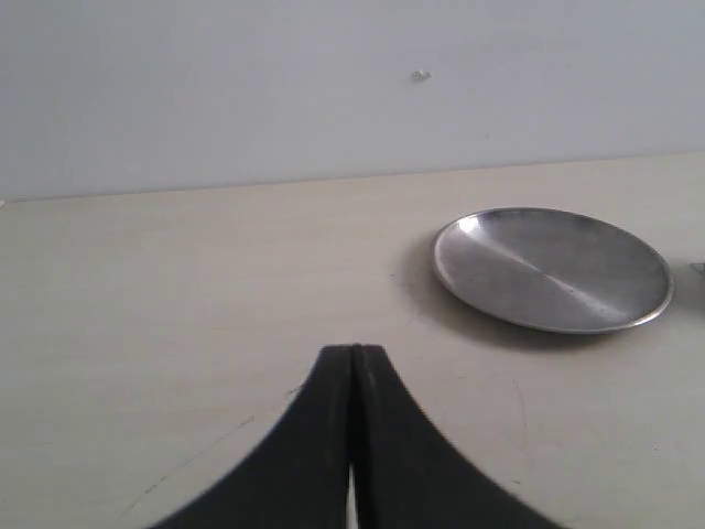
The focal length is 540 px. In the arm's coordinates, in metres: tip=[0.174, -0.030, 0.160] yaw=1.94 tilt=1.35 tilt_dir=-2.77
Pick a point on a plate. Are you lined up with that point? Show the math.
Plate: pixel (554, 270)
Where the gripper would land if lowered vertically: below the picture
Gap right in the picture ≈ 0.179 m
Gap up in the picture ≈ 0.320 m
Picture right, in the arm's axes = (cos(yaw), sin(yaw)) = (cos(1.94), sin(1.94)) = (-0.361, 0.933)
Picture up, in the arm's axes = (-sin(yaw), cos(yaw)) = (-0.933, -0.361)
Move = gap right × picture right + gap up × picture up = 0.179 × (-0.361, 0.933) + 0.320 × (-0.933, -0.361) = (-0.363, 0.051) m
New position = tip + move = (0.174, -0.030) + (-0.363, 0.051) = (-0.189, 0.021) m
Length of the move = √((-0.363)² + 0.051²) = 0.367 m
Lined up (within 0.02 m)? 0.367 ≥ 0.02, so no
